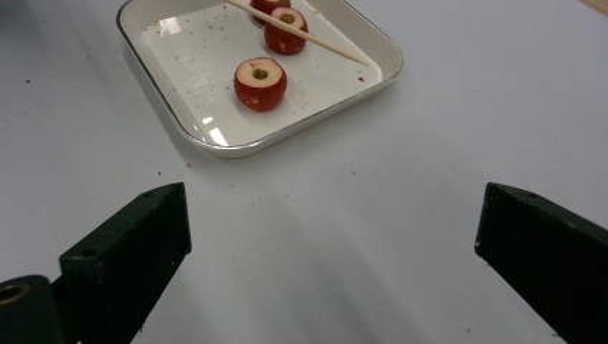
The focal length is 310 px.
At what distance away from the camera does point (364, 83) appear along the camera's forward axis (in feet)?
0.684

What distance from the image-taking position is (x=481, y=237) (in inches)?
3.55

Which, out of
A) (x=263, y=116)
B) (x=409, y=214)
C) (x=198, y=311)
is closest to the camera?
(x=198, y=311)

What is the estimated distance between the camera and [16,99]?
0.583 ft

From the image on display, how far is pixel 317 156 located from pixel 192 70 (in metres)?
0.100

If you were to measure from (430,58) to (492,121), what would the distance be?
2.62 inches

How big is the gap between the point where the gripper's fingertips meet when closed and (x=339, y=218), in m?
0.050

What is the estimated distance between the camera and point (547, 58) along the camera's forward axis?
250 mm

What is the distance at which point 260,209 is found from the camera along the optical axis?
0.157 metres

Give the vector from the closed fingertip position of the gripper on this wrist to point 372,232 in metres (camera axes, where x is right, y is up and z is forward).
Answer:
(0.026, -0.022, 0.044)

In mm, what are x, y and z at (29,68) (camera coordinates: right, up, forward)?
(-169, 65, 191)

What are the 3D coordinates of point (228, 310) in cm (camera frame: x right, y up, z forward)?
(-3.1, -5.8, 13.1)

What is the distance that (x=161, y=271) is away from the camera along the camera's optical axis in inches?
2.97

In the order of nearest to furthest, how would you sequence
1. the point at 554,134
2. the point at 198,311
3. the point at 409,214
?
the point at 198,311, the point at 409,214, the point at 554,134

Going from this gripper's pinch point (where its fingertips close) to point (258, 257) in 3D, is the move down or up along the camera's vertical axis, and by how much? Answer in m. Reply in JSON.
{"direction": "down", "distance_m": 0.031}

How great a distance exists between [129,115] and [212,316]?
12.3 centimetres

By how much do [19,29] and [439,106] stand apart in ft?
0.940

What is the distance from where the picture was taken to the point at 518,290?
78 millimetres

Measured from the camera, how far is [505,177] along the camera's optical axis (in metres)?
0.184

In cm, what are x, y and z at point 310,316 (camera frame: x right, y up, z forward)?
(0.3, -6.2, 13.3)

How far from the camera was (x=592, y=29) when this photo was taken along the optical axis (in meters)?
0.280

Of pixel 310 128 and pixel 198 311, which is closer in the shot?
pixel 198 311

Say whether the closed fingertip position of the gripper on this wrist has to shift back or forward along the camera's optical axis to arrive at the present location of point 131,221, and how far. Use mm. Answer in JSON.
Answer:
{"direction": "back", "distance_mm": 45}

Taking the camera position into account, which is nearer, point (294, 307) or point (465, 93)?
point (294, 307)

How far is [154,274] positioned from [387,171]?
136 mm

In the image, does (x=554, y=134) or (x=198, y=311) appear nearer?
(x=198, y=311)

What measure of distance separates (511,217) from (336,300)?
0.084m
